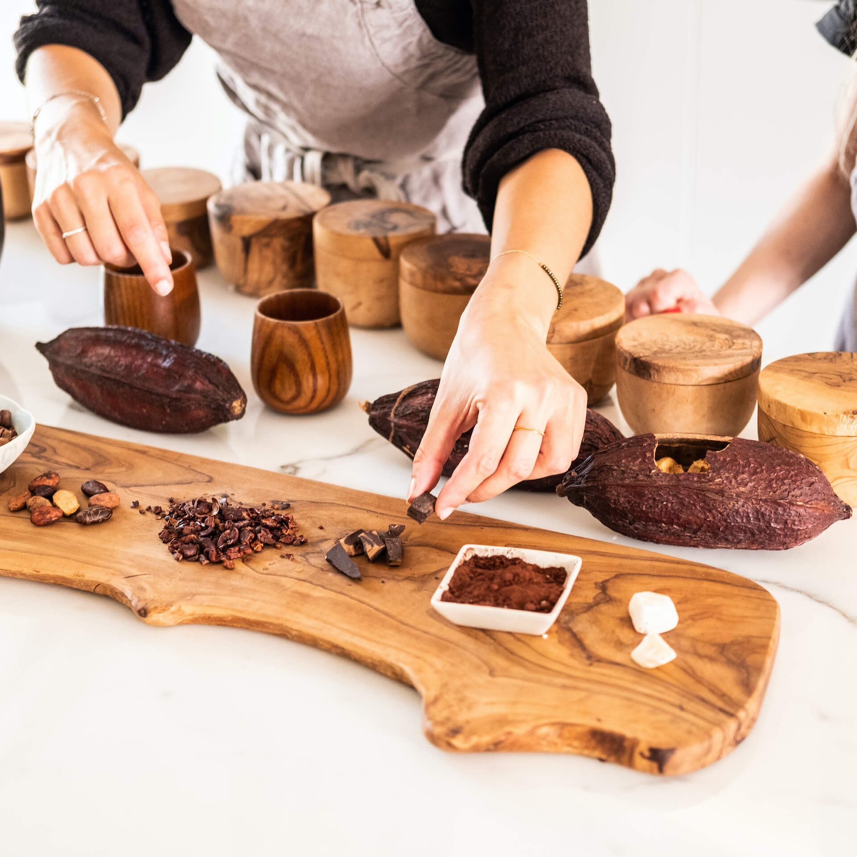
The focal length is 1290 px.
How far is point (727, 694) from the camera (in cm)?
65.3
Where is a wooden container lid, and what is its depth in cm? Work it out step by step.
Position in the image: (688, 349)
Endpoints: (616, 347), (760, 352)
Span in the image = √((760 - 616)² + (352 - 347)²) = 144 px
Real span ≈ 9.3 cm
Distance from the camera = focal length · real span / span in the image = 1290 · 9.3 / 144 = 83.3 cm
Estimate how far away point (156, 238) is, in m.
0.881
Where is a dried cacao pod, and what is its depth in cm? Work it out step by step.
Position in the image: (708, 496)
Endpoints: (561, 483), (849, 506)
Span in the image = √((849 - 561)² + (506 - 483)²) = 289 px
Real span ≈ 16.6 cm
Distance from the camera = focal length · real span / span in the image = 1290 · 16.6 / 289 = 74.1 cm
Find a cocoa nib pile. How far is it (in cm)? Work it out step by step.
Position in the image: (225, 530)
Endpoints: (160, 533), (303, 536)
Span in the image = √((303 - 160)² + (536 - 533)²) = 143 px
Real span ≈ 8.6 cm
Distance from the camera = focal length · real span / span in the image = 1290 · 8.6 / 143 = 77.6 cm
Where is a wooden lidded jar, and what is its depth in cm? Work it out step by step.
Position in the image: (686, 375)
Endpoints: (616, 371), (757, 376)
Span in the image = √((757 - 616)² + (376 - 371)²) = 141 px
Real span ≈ 9.0 cm
Distance from the camera = focal length · real span / span in the image = 1290 · 9.0 / 141 = 82.3 cm
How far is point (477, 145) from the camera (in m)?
0.947
